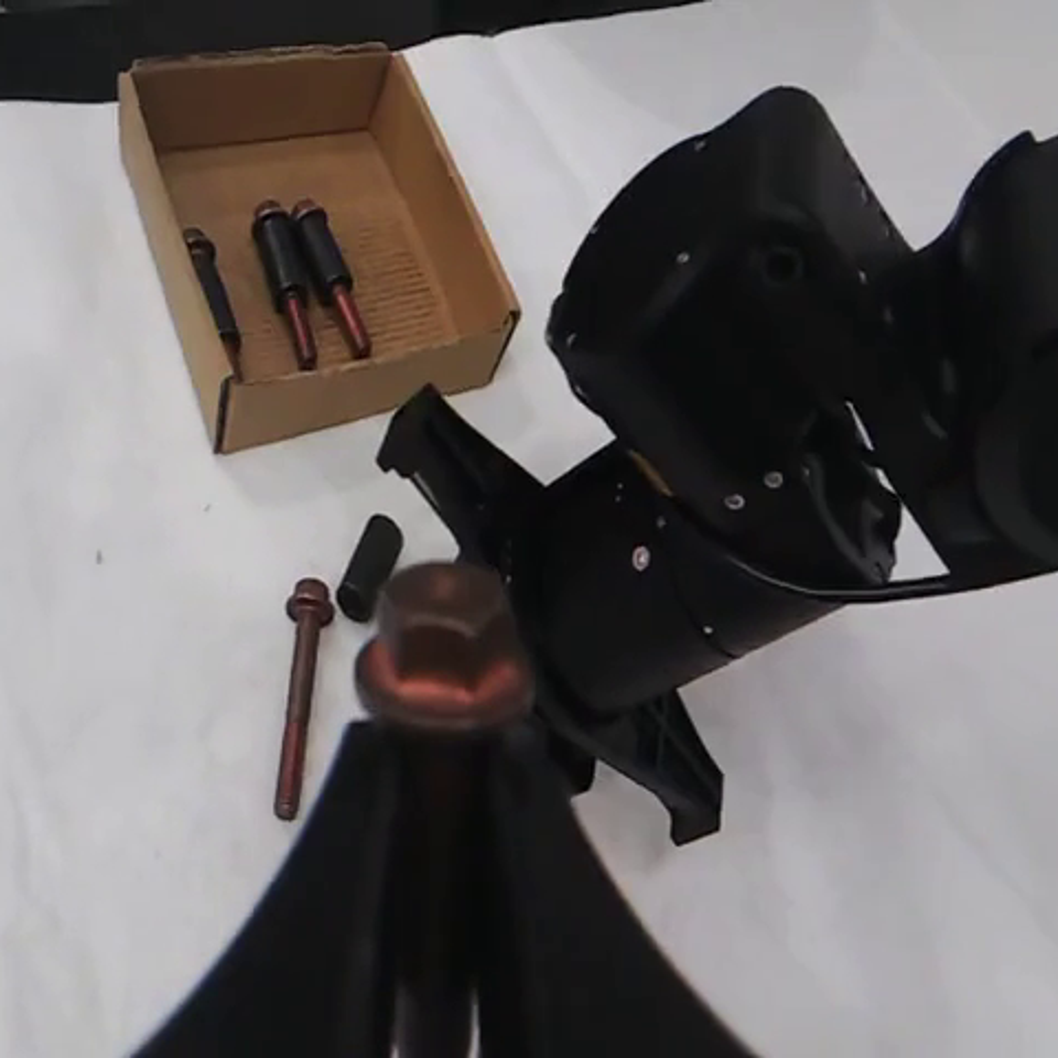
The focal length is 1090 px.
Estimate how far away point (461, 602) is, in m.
0.10
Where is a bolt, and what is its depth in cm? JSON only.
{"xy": [437, 642], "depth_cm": 10.0}
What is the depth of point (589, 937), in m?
0.08
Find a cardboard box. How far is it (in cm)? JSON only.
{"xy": [362, 391], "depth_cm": 40.8}
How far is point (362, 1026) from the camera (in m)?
0.07
